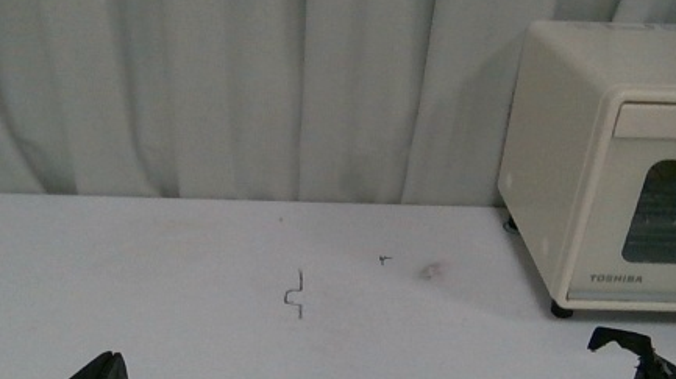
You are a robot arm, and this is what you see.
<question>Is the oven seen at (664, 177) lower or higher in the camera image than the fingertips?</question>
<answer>higher</answer>
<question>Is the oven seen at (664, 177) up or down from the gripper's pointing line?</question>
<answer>down</answer>
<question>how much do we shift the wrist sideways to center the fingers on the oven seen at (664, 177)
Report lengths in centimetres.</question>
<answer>right 23.5cm</answer>
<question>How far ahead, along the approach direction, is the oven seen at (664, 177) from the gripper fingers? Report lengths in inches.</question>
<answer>roughly 12.2in</answer>
